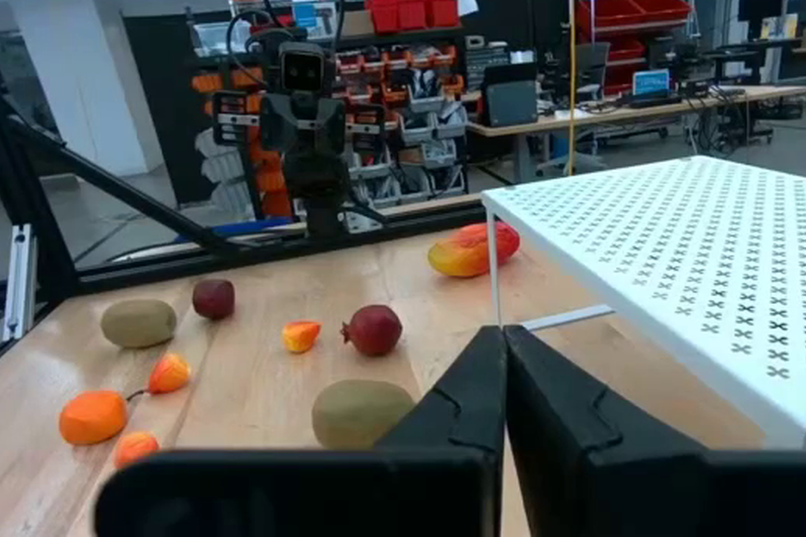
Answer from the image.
Q1. distance from camera to the red fruit seen at [374, 329], in inches? Number only.
A1. 17.7

Q2. For a 3.2 inches opening, is the red fruit seen at [374, 329] narrow enough?
A2. Yes

